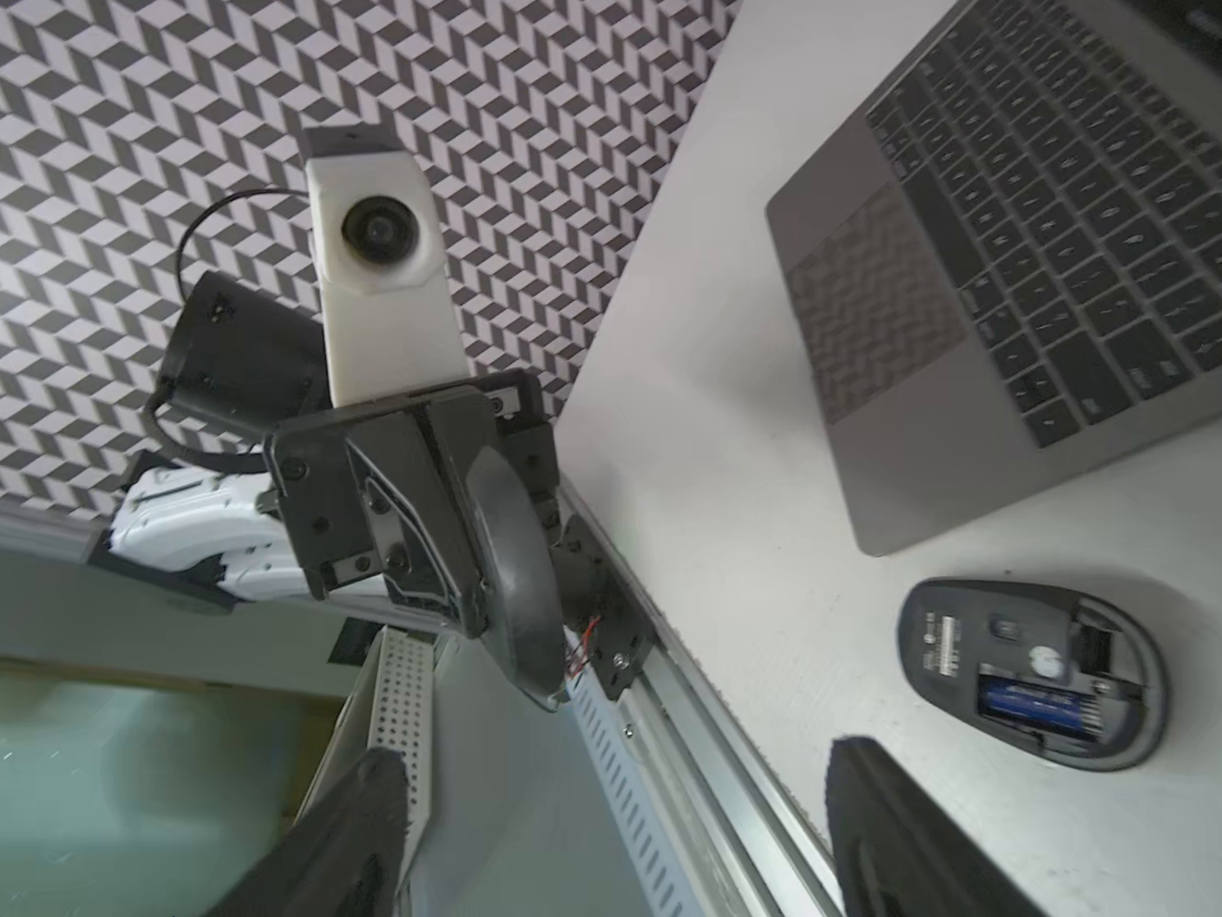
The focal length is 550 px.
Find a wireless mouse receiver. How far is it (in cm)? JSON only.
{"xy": [1030, 660], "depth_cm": 20.3}
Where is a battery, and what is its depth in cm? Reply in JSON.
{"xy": [1040, 707], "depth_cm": 20.0}
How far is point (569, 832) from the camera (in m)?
0.414
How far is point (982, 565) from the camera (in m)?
0.243
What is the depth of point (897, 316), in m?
0.307
